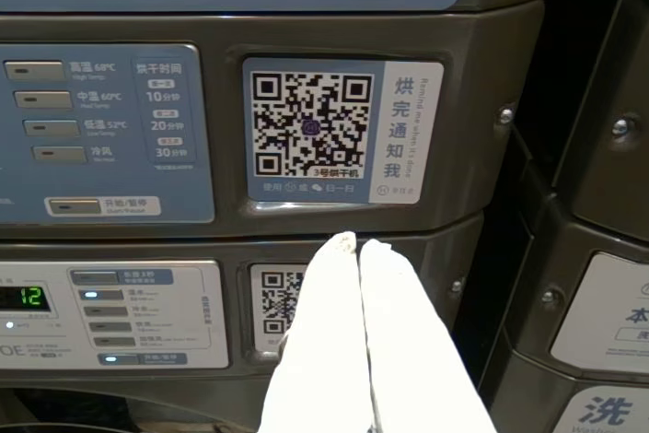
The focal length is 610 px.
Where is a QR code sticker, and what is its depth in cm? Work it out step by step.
Location: (312, 106)
Opposite edges: (252, 124), (370, 125)
Apparent size = √((370 − 252)² + (125 − 124)²) = 118 px
Actual size ≈ 6.1 cm
Distance from the camera = focal length × actual size ÷ apparent size = 610 × 6.1 ÷ 118 = 31.5 cm
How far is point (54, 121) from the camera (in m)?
0.30
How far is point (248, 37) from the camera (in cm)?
27.8
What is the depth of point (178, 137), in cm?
31.0
